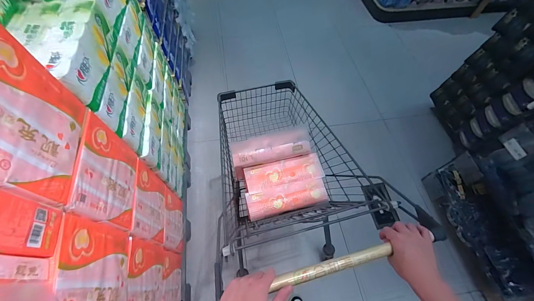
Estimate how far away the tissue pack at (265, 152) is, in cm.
85.1
